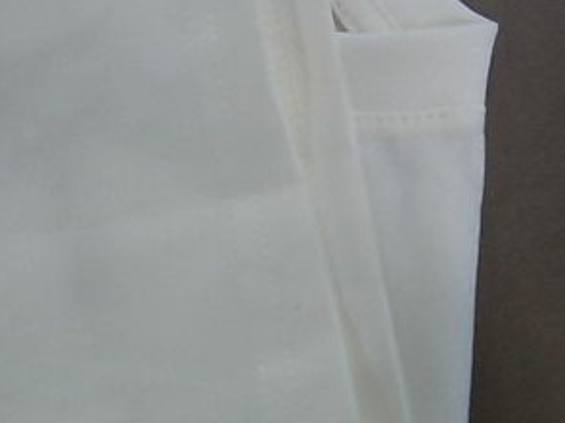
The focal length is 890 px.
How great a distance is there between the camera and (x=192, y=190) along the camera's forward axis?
0.213 metres

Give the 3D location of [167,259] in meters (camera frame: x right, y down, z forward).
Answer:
(-0.027, 0.011, 0.210)

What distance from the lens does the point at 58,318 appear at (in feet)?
0.686

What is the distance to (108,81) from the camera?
0.718 ft

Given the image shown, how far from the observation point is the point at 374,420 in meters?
0.201

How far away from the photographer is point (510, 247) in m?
0.209

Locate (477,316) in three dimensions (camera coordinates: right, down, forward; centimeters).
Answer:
(4.6, 2.5, 20.6)

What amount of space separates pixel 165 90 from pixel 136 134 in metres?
0.013

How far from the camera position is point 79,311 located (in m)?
0.209

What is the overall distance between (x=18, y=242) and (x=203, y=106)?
0.053 m

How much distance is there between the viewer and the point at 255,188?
21.2 centimetres

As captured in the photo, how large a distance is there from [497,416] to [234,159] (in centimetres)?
8.6

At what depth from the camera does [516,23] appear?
8.62 inches

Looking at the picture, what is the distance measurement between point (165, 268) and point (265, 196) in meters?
0.029

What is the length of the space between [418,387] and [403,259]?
3.0 centimetres

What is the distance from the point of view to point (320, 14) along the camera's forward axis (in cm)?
22.0

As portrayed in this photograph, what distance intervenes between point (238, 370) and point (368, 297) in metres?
0.034

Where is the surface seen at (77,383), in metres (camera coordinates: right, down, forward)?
(-0.046, 0.039, 0.206)
